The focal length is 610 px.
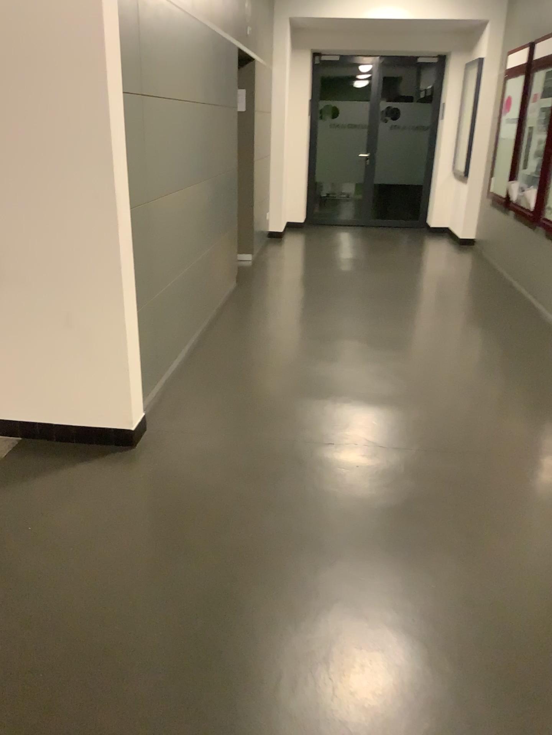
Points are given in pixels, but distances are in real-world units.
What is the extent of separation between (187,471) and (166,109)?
198 cm

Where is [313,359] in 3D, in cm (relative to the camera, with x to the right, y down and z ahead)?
(26, 0, 415)

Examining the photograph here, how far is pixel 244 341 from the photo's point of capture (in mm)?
4461

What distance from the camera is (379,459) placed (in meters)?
2.92

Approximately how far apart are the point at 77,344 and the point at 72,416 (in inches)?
15.1

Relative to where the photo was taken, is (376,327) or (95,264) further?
(376,327)

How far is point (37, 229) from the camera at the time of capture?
2.66 metres

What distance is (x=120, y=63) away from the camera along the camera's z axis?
9.10 ft

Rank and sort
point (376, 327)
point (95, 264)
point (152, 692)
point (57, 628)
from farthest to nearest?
point (376, 327)
point (95, 264)
point (57, 628)
point (152, 692)

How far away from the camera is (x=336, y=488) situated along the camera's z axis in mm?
2689

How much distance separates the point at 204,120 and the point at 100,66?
1968 millimetres

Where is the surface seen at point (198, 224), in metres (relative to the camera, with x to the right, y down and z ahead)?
(-0.53, -0.94, 4.25)

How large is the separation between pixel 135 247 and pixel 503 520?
209cm

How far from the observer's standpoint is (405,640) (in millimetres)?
1905

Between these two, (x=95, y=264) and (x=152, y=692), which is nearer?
(x=152, y=692)

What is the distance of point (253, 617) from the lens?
1.97 m

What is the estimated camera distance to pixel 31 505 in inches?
98.7

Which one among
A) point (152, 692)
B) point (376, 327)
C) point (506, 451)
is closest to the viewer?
point (152, 692)

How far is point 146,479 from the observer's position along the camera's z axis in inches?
107

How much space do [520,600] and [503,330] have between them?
308 centimetres

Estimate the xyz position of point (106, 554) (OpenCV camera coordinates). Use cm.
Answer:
(-62, 71, 224)

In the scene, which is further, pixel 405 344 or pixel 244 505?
pixel 405 344

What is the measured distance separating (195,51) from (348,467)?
9.58ft
